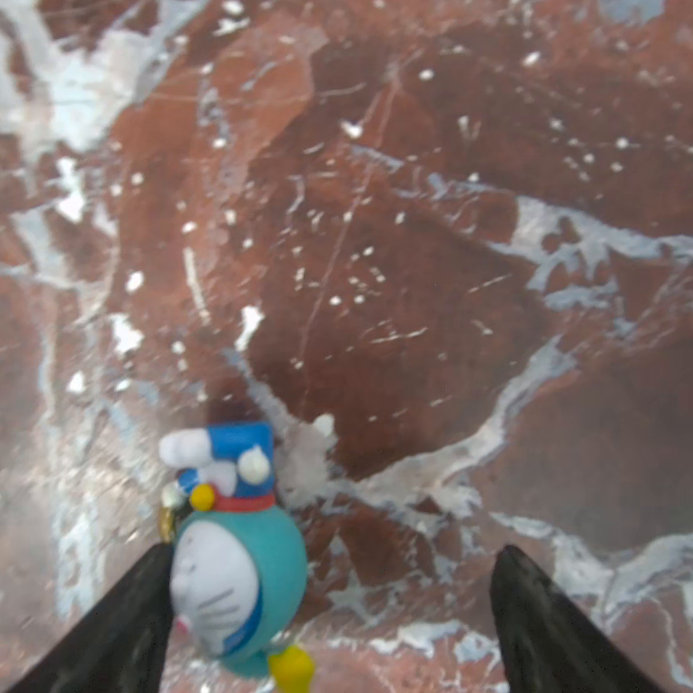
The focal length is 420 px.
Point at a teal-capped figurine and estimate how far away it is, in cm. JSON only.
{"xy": [227, 599], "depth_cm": 8.2}
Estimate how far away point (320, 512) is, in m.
0.105
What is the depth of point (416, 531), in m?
0.108
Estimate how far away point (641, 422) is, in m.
0.110
